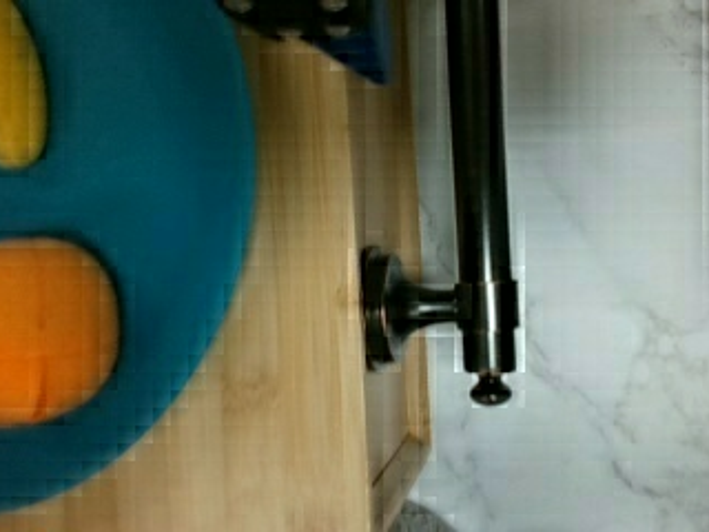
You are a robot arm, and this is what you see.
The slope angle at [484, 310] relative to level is 2°.
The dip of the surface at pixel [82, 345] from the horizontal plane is 85°.
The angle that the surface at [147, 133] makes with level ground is 4°.
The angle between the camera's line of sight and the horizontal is 73°.
